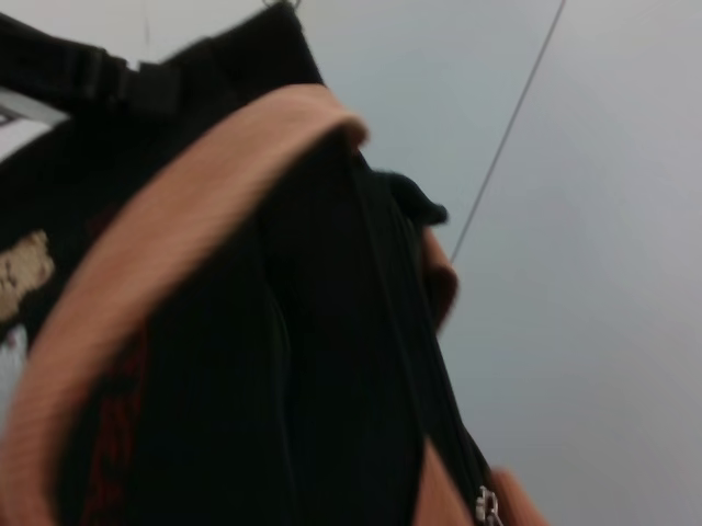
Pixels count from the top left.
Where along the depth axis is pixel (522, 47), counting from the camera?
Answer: 64.1 centimetres
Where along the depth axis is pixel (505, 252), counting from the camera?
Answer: 59.5 centimetres
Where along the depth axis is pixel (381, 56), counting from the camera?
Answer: 72.1 centimetres
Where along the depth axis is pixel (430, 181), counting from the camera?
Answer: 65.2 centimetres
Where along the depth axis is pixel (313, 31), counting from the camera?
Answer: 77.4 centimetres
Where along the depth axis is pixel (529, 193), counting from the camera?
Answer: 59.9 centimetres
